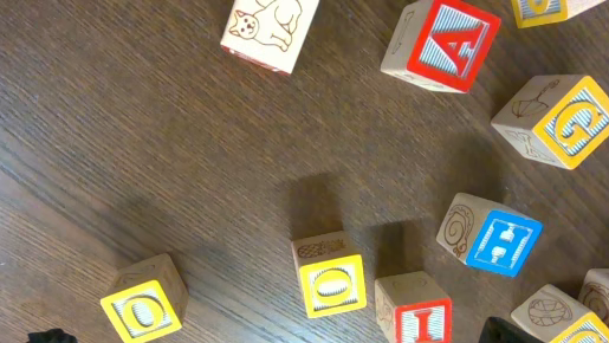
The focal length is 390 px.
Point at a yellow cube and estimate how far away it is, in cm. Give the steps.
Position in the image: (326, 254)
Edge pixels: (323, 236), (339, 312)
Span in the image = √((339 − 323)² + (312 − 236)²) = 78 px
Real span ≈ 4.0 cm
Distance = focal length × real span ÷ span in the image = 390 × 4.0 ÷ 78 = 20.0 cm
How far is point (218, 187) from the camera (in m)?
0.20
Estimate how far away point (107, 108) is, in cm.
18.4
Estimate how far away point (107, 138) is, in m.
0.19
